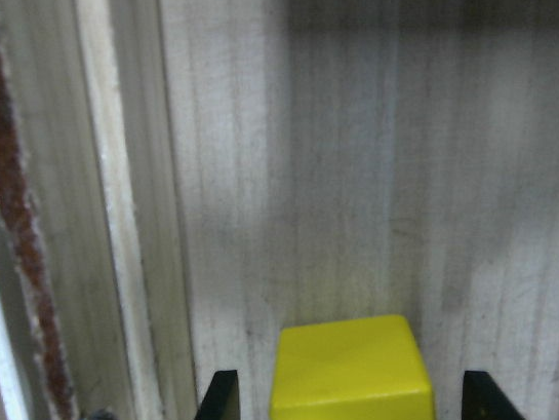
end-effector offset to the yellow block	0.1 cm right; 0.7 cm down; 2.5 cm back
